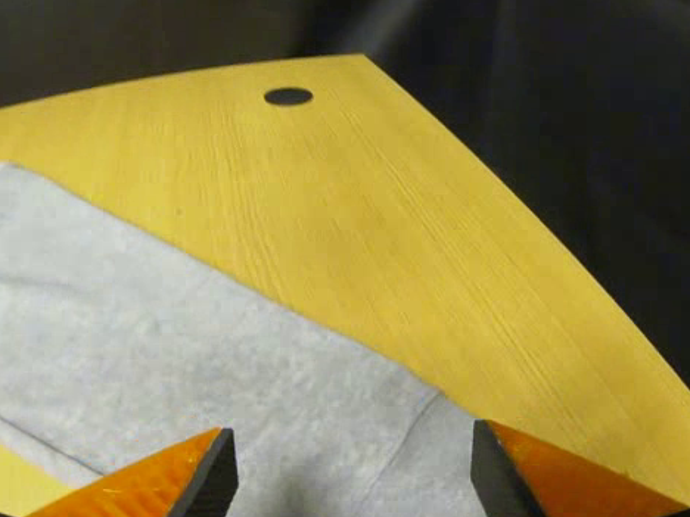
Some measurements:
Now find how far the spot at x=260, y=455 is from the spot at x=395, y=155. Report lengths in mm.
309 mm

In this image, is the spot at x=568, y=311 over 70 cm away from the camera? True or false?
false

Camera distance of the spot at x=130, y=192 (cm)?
35.8 cm

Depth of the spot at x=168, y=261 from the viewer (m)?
0.297 m

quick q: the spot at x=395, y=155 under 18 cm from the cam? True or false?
false

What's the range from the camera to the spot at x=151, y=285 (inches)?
11.1 in

